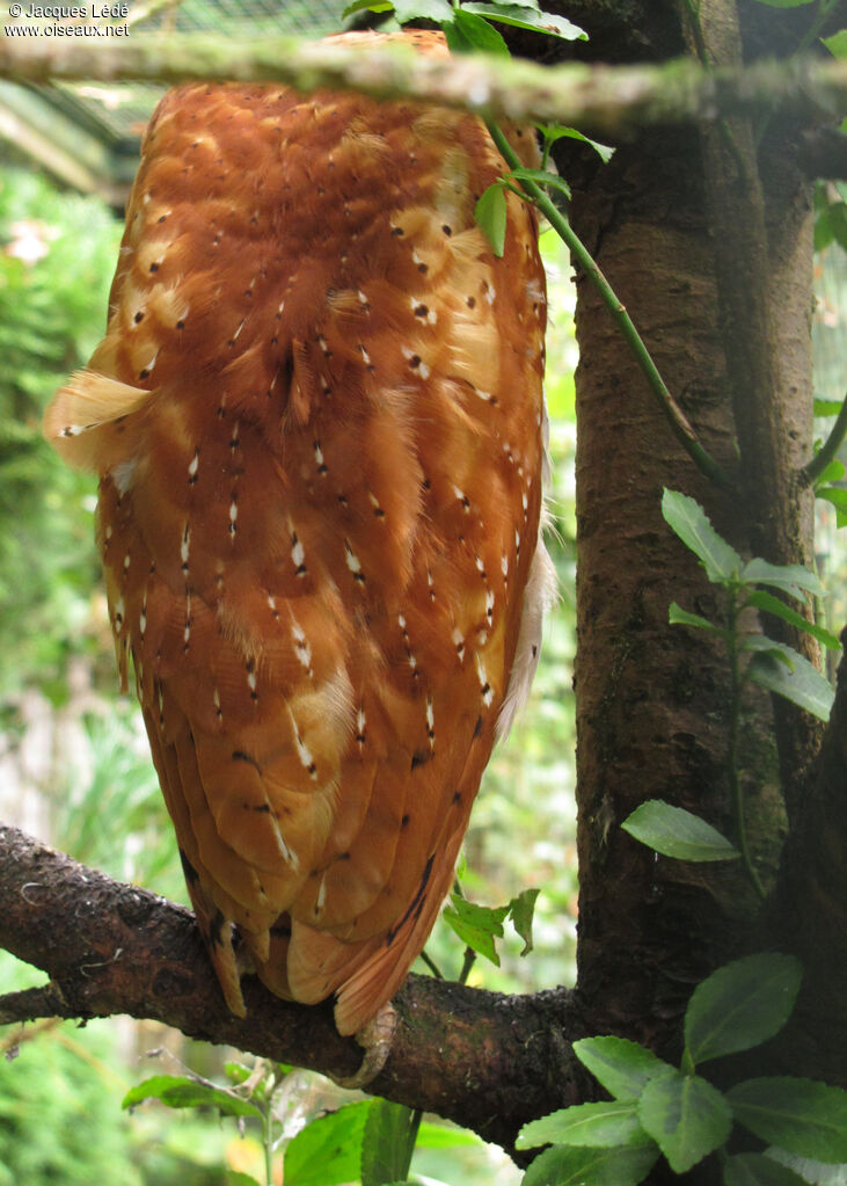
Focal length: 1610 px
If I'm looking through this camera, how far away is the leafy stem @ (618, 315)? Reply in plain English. Approximately 37.2 cm.
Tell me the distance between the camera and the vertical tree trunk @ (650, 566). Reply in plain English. The vertical tree trunk @ (650, 566) sits about 43.4 cm away.
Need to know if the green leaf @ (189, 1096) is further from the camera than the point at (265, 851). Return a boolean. true
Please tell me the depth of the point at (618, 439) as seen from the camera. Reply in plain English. It's 44.4 cm away.
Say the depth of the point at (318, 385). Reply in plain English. That's 41.1 cm.
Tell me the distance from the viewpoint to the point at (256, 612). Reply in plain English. About 40.5 cm from the camera.
